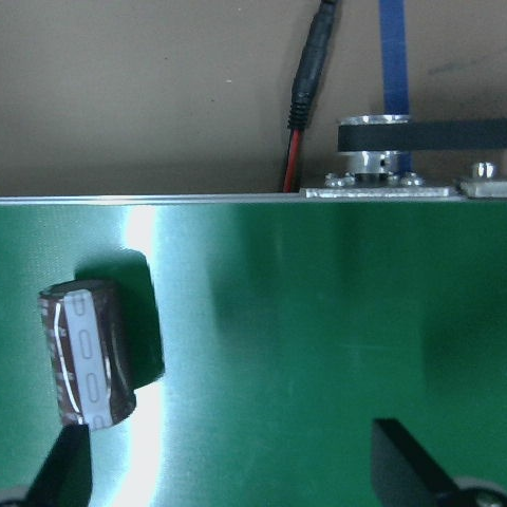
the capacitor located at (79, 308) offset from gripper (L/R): 53 millimeters left
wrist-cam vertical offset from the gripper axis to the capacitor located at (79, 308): 37 millimeters up
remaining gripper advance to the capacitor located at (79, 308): 23 millimeters
